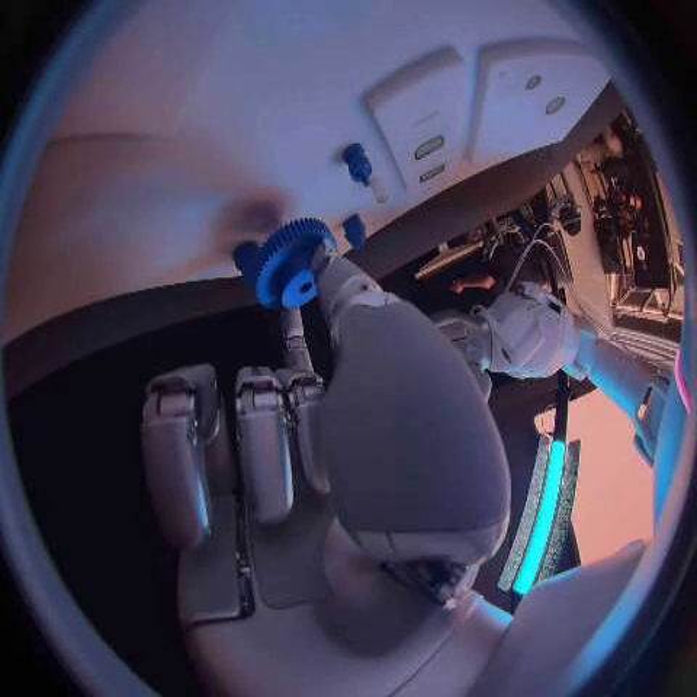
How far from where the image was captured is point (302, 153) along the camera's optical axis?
0.089 metres

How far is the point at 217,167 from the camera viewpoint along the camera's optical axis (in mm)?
69

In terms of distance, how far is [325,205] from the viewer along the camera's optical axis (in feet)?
0.493

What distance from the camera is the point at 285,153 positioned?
84 mm

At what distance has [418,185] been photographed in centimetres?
15.9

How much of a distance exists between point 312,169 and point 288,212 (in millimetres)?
40

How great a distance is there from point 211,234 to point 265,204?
0.041m

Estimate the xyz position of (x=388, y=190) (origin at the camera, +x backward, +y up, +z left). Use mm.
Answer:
(-164, 123, -45)

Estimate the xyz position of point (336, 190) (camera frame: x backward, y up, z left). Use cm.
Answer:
(-13.7, 10.1, 0.5)

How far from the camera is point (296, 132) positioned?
74 millimetres

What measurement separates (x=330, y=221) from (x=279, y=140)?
10.9 cm

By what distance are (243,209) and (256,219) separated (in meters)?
0.017

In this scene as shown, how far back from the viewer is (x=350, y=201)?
0.525 feet

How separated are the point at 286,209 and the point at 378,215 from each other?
4.80 inches

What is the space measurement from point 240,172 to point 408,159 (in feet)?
0.384

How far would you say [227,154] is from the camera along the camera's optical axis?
2.60 inches

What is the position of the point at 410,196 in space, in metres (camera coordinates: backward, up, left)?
(-0.187, 0.136, -0.076)

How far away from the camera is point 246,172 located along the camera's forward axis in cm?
8.2
